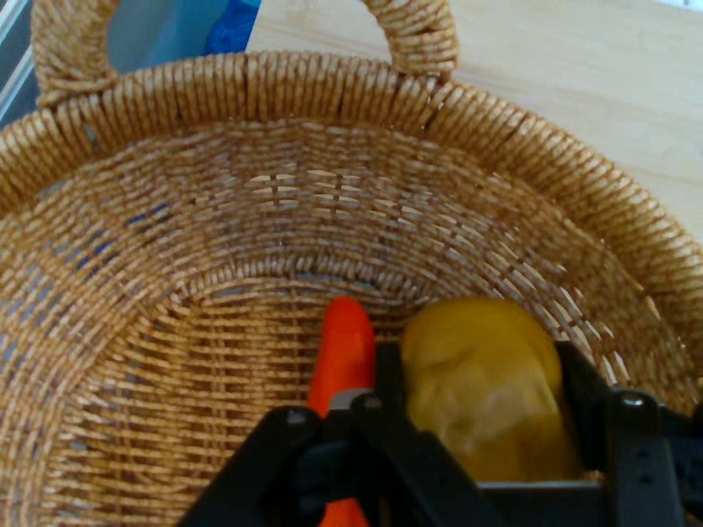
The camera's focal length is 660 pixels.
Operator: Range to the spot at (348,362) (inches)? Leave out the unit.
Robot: 8.3
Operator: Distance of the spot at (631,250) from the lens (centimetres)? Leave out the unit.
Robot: 17.9
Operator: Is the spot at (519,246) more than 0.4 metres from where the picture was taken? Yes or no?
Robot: no
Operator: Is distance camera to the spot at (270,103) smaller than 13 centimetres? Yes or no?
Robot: no
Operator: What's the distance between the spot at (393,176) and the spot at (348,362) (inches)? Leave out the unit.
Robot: 2.4
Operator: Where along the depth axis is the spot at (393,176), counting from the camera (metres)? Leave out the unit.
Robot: 0.213
